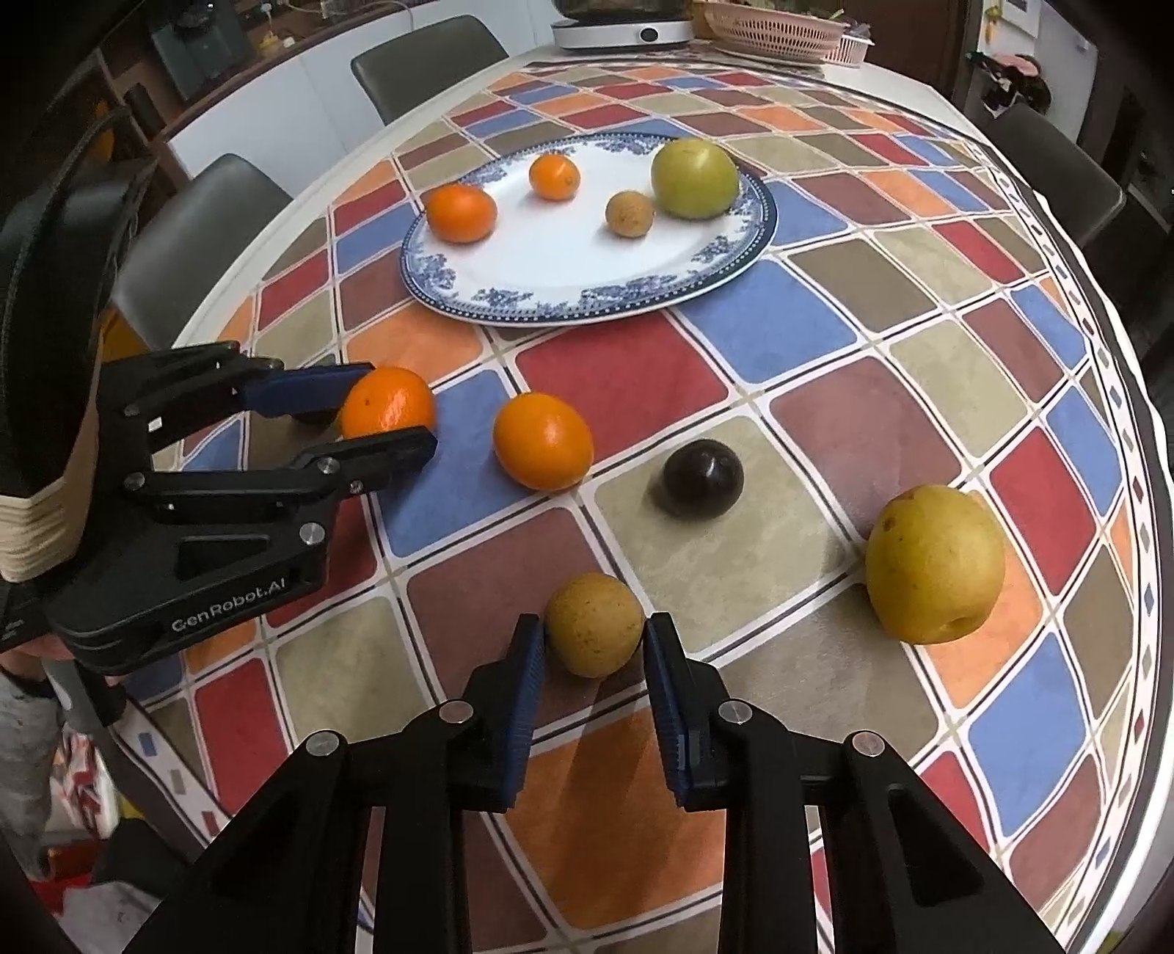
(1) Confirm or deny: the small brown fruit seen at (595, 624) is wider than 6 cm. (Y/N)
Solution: N.
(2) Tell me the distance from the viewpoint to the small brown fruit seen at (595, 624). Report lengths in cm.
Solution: From the viewpoint of this photo, the small brown fruit seen at (595, 624) is 11.0 cm away.
